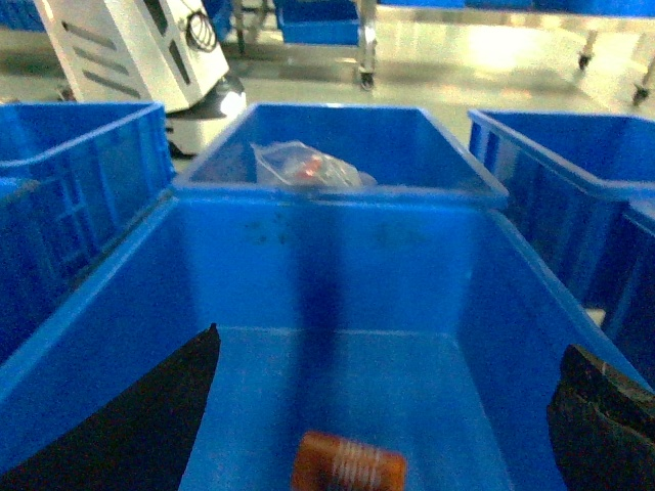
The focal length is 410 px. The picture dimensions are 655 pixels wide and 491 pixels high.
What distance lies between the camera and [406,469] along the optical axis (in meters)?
0.332

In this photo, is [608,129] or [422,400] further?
[608,129]

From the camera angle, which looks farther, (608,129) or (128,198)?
(608,129)

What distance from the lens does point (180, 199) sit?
1.300 feet

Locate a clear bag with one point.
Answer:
[308, 165]

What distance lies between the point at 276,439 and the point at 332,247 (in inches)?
7.30

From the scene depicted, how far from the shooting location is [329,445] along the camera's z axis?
0.311 meters

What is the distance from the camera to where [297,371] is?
0.420 m

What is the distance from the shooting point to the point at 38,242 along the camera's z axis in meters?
0.442

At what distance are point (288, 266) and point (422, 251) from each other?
0.138m

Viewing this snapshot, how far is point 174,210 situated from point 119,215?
32.7cm

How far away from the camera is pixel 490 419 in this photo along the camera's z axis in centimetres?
35.9

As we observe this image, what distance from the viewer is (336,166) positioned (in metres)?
0.635

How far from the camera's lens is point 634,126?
2.610 ft

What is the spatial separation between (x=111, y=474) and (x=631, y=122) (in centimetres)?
100.3

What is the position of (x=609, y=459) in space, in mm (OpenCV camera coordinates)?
(53, 39, 79)

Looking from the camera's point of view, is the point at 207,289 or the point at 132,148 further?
the point at 132,148

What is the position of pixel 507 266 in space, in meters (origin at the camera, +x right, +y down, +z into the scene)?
(0.145, 0.009, 0.347)
